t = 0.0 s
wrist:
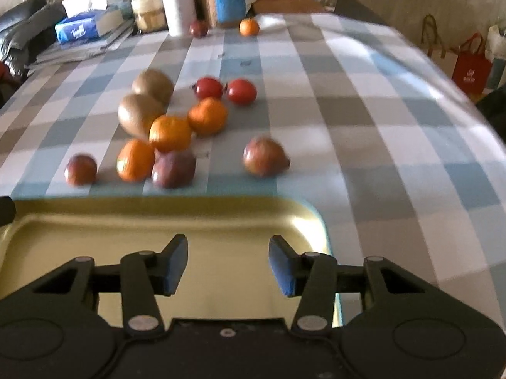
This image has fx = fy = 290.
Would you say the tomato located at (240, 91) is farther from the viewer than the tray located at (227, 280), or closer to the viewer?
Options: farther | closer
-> farther
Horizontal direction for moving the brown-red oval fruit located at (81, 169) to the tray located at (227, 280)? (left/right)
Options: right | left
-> right
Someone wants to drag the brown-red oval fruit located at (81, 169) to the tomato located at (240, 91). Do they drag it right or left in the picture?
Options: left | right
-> right
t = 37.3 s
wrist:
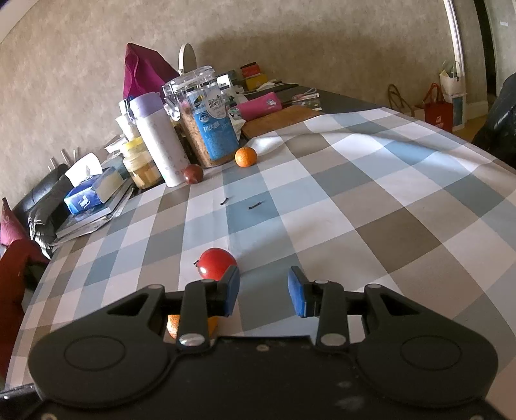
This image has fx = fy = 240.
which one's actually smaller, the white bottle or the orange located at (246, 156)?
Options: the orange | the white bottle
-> the orange
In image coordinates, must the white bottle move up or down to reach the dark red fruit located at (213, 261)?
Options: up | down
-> down
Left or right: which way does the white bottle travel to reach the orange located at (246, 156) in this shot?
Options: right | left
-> right
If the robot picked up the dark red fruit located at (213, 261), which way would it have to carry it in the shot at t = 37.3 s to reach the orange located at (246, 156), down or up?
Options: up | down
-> up
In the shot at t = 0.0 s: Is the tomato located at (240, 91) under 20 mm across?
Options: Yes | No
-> No
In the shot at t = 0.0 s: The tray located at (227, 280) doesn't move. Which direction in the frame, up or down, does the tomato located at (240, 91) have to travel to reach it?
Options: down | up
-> down
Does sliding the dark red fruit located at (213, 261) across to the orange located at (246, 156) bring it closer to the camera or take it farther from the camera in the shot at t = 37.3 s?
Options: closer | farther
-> farther
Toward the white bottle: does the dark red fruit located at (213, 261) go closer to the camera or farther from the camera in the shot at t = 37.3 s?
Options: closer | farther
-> farther
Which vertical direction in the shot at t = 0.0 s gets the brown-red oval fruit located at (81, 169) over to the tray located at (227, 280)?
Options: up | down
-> down
